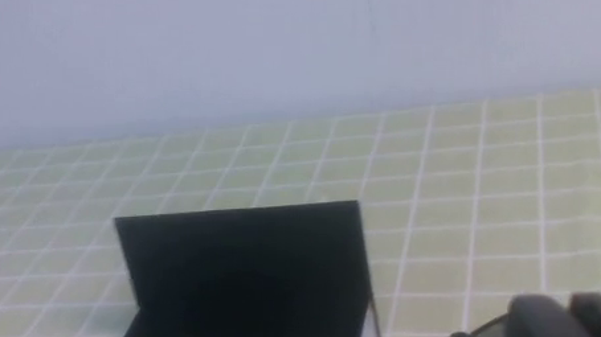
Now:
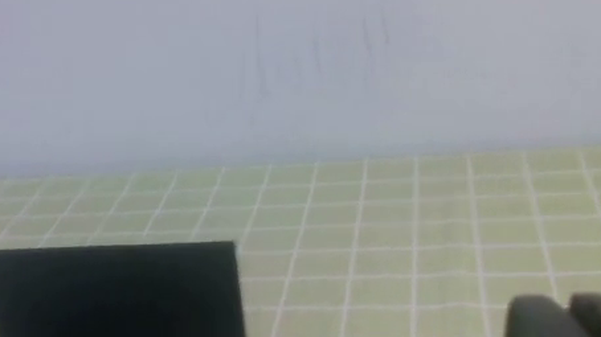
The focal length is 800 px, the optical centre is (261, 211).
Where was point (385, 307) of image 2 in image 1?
[513, 257]
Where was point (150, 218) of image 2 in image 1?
[266, 173]
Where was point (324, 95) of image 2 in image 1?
[437, 36]
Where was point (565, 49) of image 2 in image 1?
out of view
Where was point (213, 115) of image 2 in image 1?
[323, 64]
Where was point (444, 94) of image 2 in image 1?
[566, 26]
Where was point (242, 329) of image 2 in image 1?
[369, 286]
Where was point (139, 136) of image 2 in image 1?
[250, 90]
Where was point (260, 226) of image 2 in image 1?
[376, 177]
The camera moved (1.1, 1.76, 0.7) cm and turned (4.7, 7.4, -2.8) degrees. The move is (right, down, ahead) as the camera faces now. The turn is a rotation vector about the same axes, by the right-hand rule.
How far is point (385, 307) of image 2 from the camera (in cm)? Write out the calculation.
Same point in image 1: (513, 257)
Lens distortion: small
Corrected for the turn = (513, 257) rotated by (-4.7, -7.4, 2.8) degrees = (401, 330)
Shift in y = 330 − 307 = 23 px
Pixels from centre = 330 − 211 = 119 px
Depth = (focal length × move down − pixels from centre × move ahead) ÷ shift = (800 × 1.76 − 119 × 0.7) ÷ 23 = (1408 − 83.3) ÷ 23 = 1324.7 ÷ 23 = 57.6 cm
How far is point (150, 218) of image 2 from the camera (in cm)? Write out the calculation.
Same point in image 1: (266, 173)
Lens distortion: small
Corrected for the turn = (266, 173) rotated by (-4.7, -7.4, 2.8) degrees = (162, 236)
Shift in y = 236 − 218 = 18 px
Pixels from centre = 236 − 211 = 25 px
Depth = (focal length × move down − pixels from centre × move ahead) ÷ shift = (800 × 1.76 − 25 × 0.7) ÷ 18 = (1408 − 17.5) ÷ 18 = 1390.5 ÷ 18 = 77.2 cm
